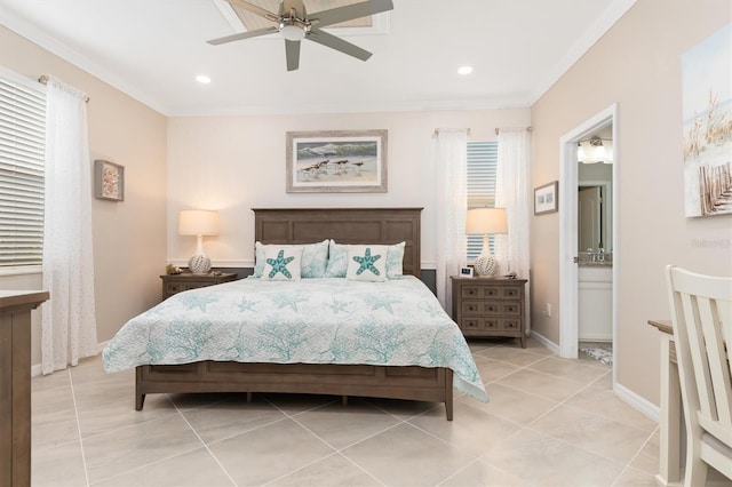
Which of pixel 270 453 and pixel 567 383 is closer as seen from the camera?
pixel 270 453

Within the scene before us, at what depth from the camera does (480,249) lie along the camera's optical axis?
443cm

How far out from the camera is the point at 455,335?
2.25 meters

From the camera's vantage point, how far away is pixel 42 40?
3021 millimetres

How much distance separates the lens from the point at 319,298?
8.25 feet

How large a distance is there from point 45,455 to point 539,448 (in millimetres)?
2566

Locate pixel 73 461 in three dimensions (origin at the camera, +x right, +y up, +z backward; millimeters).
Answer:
(-1460, -1088, -1818)

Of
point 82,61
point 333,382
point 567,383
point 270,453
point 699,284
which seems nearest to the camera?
point 699,284

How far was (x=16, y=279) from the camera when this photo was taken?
2873 mm

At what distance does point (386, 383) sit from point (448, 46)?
9.23 feet

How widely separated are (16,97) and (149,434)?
9.29 ft

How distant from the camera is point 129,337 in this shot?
2.34 m

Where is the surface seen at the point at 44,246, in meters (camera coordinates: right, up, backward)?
(-2.69, -0.02, -3.04)

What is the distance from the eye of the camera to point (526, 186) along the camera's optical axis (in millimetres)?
4250

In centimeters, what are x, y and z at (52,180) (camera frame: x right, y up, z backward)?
(-267, 54, -310)

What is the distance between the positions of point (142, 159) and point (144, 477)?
143 inches

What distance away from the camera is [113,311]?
3850 mm

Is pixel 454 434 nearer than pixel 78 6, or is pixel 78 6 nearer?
pixel 454 434

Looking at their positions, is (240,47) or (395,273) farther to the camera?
(395,273)

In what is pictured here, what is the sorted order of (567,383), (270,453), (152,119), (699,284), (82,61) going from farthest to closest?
(152,119) > (82,61) > (567,383) > (270,453) > (699,284)

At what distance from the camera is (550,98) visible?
3801 millimetres

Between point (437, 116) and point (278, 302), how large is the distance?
3.14 metres

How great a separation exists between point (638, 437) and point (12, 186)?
467 centimetres
